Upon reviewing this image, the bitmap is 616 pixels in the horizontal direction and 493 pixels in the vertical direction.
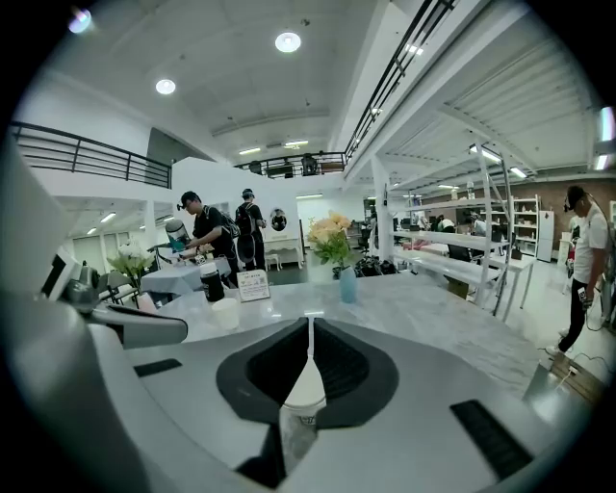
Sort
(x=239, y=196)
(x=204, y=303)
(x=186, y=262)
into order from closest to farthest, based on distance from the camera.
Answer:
(x=204, y=303)
(x=186, y=262)
(x=239, y=196)

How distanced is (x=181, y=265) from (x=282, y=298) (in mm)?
1529

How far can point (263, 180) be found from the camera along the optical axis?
3.440m

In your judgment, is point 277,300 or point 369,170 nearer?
point 277,300

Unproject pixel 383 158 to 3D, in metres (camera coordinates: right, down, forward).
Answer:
(1.523, -1.957, 2.635)

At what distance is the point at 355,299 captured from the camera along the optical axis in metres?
0.459

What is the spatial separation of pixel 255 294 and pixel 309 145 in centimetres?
617.1

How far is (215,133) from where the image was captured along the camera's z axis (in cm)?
412.6

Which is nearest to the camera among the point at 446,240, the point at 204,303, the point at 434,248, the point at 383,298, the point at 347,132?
the point at 383,298

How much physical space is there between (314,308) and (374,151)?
10.630 ft

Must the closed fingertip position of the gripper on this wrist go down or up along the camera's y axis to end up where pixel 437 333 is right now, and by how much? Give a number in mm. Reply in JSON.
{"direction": "down", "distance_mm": 142}

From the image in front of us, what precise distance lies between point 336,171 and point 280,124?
274.8 centimetres

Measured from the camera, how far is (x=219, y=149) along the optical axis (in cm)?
463.4

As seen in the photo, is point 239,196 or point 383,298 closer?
point 383,298

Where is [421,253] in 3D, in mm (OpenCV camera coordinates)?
(2077, 78, 2404)

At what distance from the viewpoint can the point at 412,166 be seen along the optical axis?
10.028ft

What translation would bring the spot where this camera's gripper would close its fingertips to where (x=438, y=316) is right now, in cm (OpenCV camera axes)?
(34.9, 12.8, 19.4)

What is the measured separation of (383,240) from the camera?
275.5cm

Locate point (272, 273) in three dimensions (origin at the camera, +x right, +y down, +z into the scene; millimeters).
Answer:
(-919, 567, 3286)

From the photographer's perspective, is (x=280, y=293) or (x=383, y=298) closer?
(x=383, y=298)

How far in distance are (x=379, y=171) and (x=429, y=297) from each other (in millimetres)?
3005

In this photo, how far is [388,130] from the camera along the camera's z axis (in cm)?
184.4

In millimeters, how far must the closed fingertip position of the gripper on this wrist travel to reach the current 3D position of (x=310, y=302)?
405

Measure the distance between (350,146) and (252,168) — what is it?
3473 mm

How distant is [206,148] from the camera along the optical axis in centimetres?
413.1

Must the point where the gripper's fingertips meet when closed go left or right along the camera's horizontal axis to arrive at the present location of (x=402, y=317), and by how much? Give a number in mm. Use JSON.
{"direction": "right", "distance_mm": 253}

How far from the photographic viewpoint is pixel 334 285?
0.610 m
